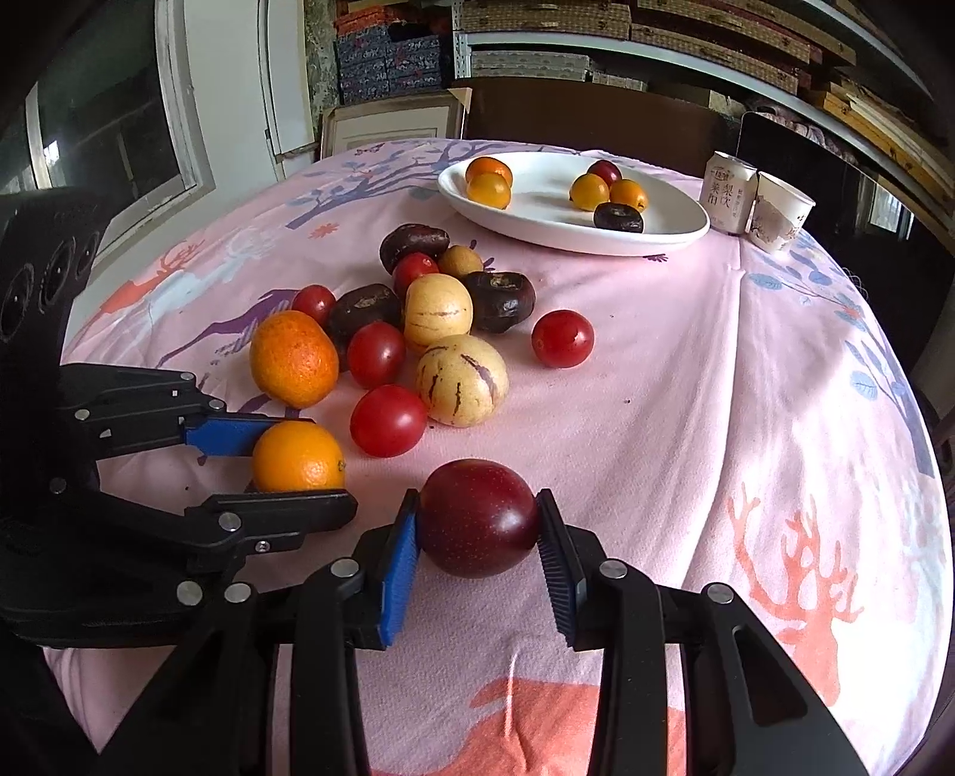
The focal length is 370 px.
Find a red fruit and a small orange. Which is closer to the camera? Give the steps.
Red fruit: pixel (478, 523), depth ≈ 9.7 cm
Small orange: pixel (296, 456), depth ≈ 11.9 cm
Comparison: 9.7 < 11.9
Closer to the camera: red fruit
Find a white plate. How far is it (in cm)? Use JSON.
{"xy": [538, 203], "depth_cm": 31.2}
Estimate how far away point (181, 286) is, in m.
0.268
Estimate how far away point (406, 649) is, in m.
0.098
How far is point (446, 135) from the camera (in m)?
0.981
